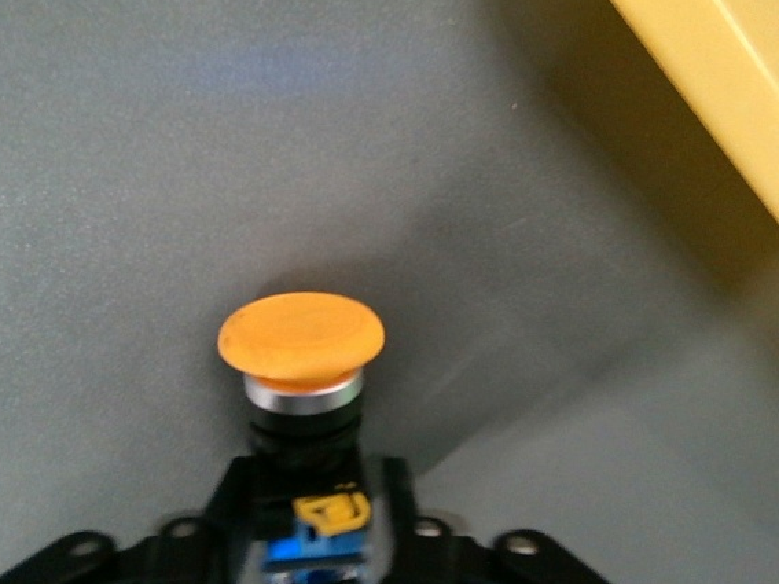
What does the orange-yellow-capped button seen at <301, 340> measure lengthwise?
about 3.9 cm

